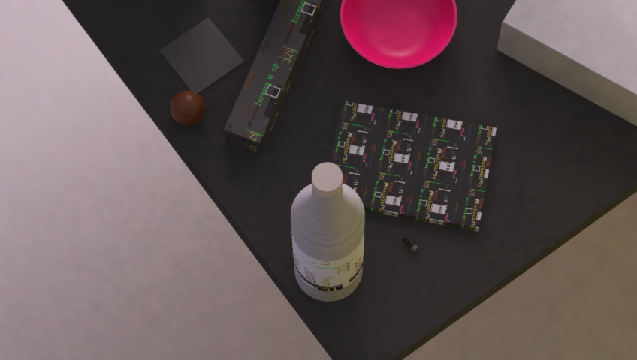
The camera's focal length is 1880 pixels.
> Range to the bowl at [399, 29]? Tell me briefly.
Depth: 7.2 feet.
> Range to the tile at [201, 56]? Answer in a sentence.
I'd estimate 7.1 feet.
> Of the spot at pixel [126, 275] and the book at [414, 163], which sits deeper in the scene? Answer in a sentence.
The spot at pixel [126, 275] sits farther back.
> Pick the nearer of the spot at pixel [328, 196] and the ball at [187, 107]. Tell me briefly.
The spot at pixel [328, 196].
